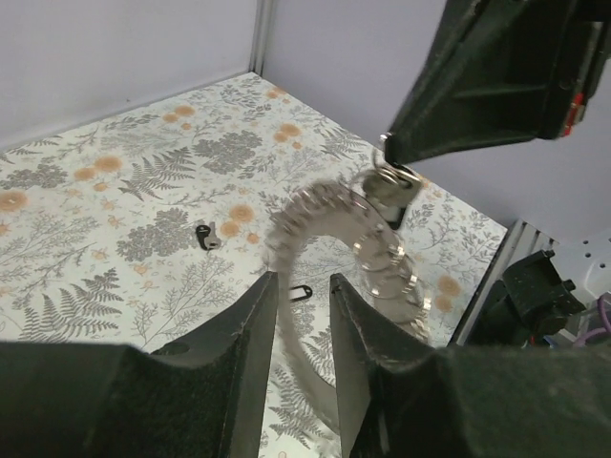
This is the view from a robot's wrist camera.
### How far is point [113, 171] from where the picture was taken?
~0.601 m

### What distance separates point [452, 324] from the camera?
~0.552 m

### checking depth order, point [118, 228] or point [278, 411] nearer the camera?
point [278, 411]

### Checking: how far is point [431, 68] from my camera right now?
~0.157 m

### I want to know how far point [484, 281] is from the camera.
~0.635 m

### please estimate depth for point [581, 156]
~0.657 m

